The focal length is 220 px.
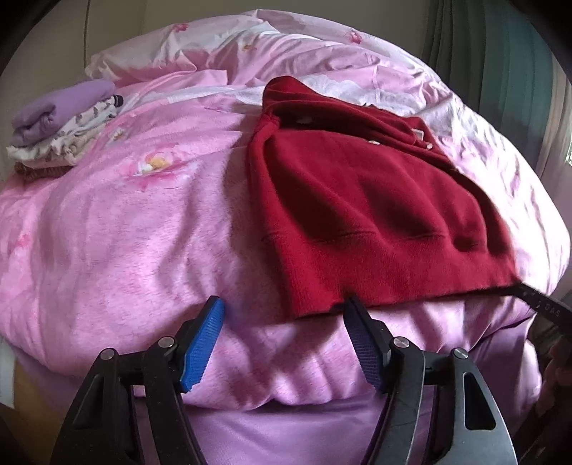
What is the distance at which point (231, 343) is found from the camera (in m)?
0.102

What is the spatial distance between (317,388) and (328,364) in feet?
0.060

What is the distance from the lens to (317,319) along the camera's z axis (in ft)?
0.378

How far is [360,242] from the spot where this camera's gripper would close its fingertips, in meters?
0.060

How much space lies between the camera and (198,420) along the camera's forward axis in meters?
0.091

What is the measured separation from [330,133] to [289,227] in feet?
0.531

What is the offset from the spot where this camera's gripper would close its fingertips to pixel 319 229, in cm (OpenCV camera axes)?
(2.3, -4.3, 0.5)

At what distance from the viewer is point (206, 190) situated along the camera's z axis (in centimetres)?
15.3

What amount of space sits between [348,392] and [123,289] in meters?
0.155

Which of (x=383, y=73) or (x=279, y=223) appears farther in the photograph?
(x=383, y=73)

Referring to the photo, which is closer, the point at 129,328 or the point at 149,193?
the point at 129,328

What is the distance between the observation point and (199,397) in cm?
8.9

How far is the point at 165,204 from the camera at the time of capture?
0.141m

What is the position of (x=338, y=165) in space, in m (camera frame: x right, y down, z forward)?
(0.048, -0.068, 0.180)

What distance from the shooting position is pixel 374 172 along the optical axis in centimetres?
18.0

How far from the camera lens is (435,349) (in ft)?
0.408

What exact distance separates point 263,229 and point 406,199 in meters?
0.124

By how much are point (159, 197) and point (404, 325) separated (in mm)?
198

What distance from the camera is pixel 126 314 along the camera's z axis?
9.8 centimetres

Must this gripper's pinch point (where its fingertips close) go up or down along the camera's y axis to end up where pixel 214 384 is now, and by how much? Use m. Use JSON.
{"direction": "down", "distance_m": 0.038}

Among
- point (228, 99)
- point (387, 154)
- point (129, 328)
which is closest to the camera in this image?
point (129, 328)

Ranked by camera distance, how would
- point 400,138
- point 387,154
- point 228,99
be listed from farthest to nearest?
1. point 228,99
2. point 400,138
3. point 387,154

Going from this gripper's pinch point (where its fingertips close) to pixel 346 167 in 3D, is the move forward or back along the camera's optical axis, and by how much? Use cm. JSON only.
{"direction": "forward", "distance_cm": 4.8}

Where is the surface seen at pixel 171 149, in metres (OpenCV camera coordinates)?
(-0.113, -0.094, 0.188)

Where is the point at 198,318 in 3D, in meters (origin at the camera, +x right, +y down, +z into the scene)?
(-0.037, 0.033, 0.088)

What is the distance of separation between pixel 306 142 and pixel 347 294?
0.514 feet
